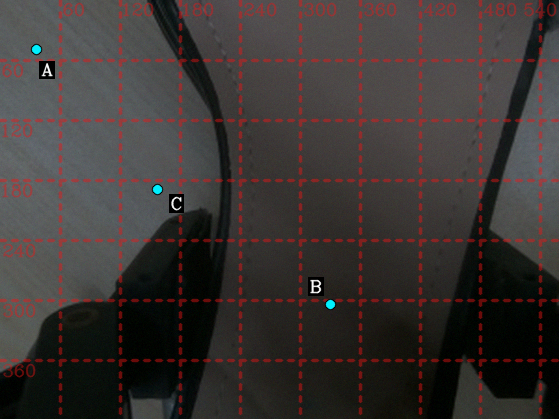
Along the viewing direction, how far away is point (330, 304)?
It's roughly 0.076 m from the lens.

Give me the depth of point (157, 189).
Its depth is about 0.112 m.

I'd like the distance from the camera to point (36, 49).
Around 0.104 m.

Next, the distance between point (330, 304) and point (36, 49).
It's about 0.097 m.

